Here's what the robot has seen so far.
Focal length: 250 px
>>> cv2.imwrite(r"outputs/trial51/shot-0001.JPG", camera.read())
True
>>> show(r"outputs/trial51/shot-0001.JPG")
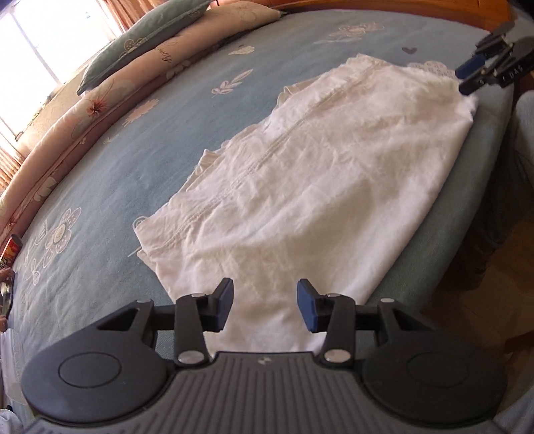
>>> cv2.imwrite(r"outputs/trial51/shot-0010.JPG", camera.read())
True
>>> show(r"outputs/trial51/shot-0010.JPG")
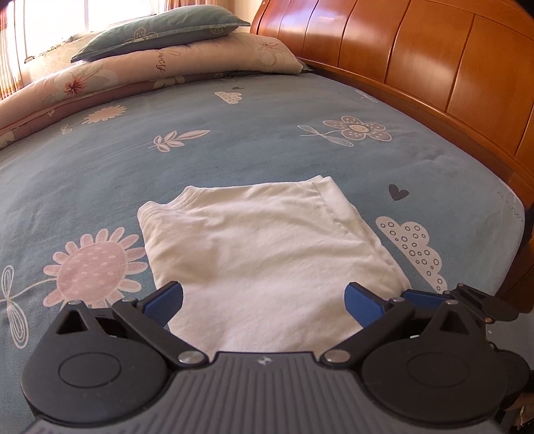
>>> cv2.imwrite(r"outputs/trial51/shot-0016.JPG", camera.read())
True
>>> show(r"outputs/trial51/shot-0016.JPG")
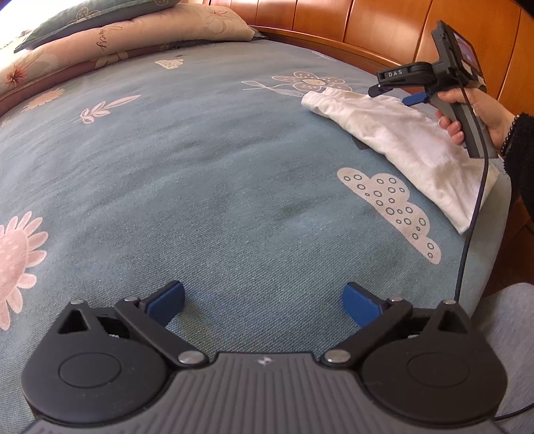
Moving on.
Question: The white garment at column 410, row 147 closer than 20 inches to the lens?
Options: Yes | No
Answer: Yes

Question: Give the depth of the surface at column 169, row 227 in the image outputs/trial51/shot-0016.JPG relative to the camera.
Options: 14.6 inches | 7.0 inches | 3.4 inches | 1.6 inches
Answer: 7.0 inches

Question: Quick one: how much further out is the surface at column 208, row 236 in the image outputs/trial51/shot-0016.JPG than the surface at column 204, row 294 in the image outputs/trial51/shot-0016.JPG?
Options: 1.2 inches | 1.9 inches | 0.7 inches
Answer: 1.2 inches

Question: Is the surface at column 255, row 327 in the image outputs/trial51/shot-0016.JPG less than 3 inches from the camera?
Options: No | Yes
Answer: No

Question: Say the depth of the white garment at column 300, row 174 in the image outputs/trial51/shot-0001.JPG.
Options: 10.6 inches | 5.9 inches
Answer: 10.6 inches

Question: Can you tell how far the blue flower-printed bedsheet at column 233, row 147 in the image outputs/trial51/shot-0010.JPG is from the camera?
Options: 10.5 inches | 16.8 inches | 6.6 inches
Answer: 16.8 inches

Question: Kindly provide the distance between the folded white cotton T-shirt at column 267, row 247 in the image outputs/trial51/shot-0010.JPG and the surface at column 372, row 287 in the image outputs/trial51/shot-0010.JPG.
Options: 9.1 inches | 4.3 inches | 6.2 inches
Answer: 4.3 inches

